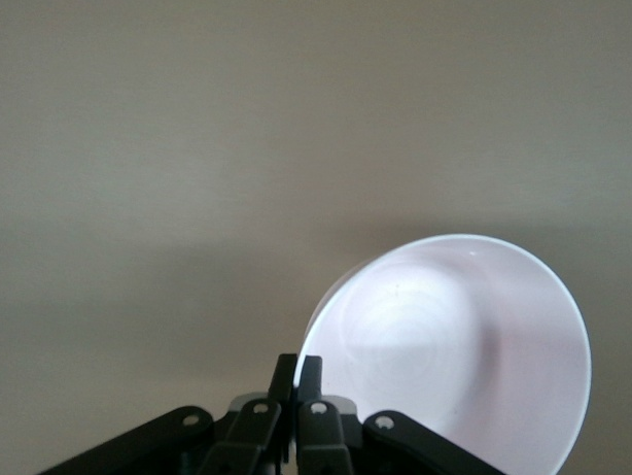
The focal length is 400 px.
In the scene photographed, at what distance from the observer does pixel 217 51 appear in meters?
0.34

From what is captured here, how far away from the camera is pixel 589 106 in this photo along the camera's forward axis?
0.36 m

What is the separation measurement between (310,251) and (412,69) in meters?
0.18

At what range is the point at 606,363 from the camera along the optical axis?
0.37m

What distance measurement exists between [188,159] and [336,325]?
0.773 feet

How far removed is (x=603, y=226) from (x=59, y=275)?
0.50m

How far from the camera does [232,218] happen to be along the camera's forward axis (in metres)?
0.35

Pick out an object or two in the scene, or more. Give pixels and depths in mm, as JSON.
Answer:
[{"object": "pink bowl", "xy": [455, 352], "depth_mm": 182}]

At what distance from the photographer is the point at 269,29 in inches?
13.58

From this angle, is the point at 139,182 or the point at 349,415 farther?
the point at 139,182

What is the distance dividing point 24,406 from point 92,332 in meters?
0.09

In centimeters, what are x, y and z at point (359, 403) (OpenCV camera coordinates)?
(2.0, 7.6, 18.1)

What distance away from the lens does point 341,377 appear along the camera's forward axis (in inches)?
7.03

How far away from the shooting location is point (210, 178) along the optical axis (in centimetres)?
35.2

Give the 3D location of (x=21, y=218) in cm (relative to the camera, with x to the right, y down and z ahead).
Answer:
(-25.7, -1.6, 35.0)

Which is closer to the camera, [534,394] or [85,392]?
[534,394]

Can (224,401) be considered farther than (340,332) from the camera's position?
Yes

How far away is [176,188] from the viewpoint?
35.2cm
